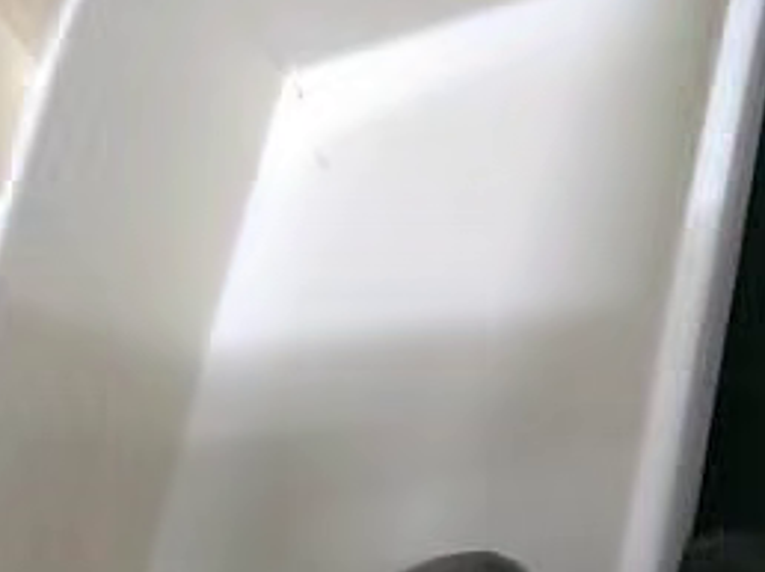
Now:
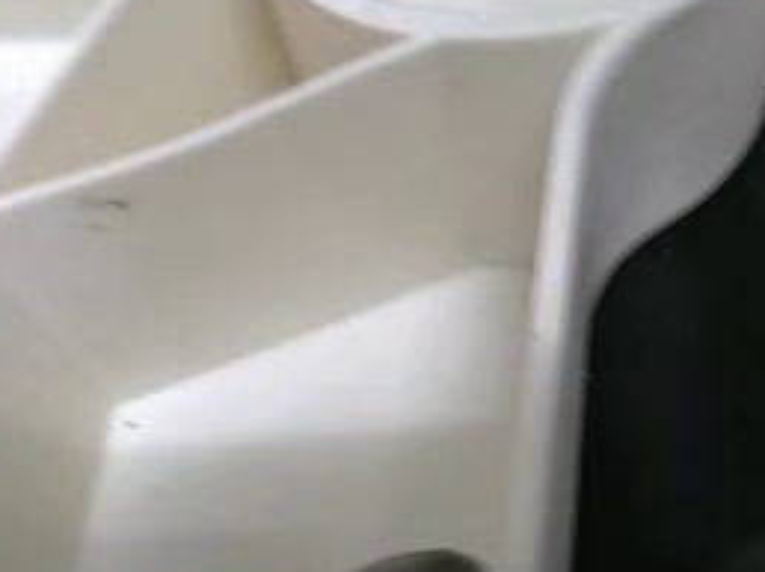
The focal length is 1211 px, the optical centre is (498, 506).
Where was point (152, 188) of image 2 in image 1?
out of view
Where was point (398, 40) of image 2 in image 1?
out of view
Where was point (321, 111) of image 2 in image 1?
out of view
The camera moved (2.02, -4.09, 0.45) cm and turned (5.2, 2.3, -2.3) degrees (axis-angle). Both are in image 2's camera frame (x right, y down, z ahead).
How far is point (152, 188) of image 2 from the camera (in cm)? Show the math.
Match in image 1: out of view, so can't triangulate
Depth by eye ≈ 11.8 cm
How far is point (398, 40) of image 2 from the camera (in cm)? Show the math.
Match in image 1: out of view, so can't triangulate
Depth by eye ≈ 10.8 cm
